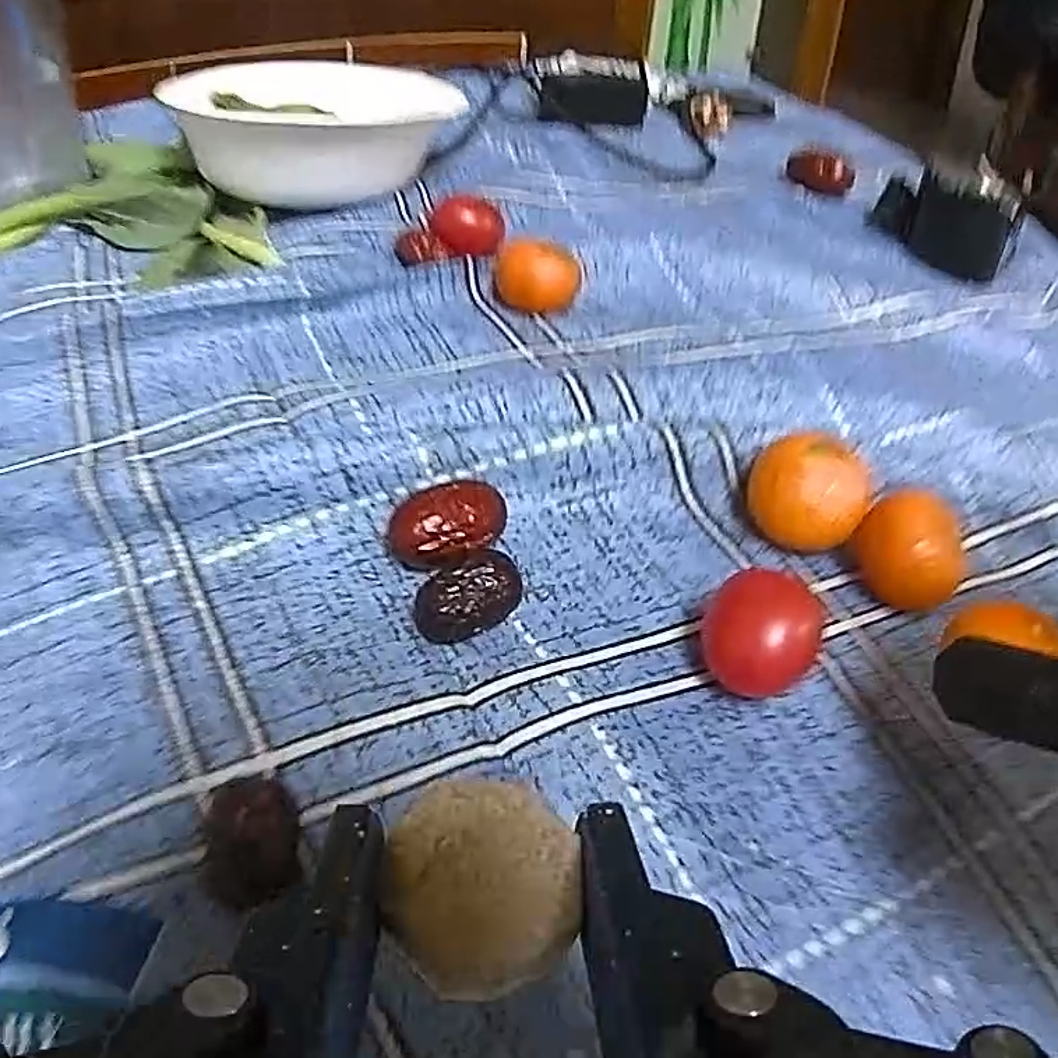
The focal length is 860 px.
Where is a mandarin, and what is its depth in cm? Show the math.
Pixel: (536, 277)
Opposite edges: (491, 269), (580, 286)
Size in pixels = √((580 − 491)² + (286 − 269)²) = 91 px
Actual size ≈ 3.5 cm
Distance = focal length × actual size / size in pixels = 860 × 3.5 / 91 = 33.1 cm
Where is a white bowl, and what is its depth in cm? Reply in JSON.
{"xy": [310, 134], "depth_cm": 32.4}
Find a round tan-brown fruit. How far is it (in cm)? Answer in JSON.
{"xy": [480, 888], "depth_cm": 10.9}
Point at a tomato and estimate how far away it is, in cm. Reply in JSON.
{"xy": [466, 225], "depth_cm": 33.1}
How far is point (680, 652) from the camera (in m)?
0.210
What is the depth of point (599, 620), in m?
0.217
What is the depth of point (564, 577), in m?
0.227
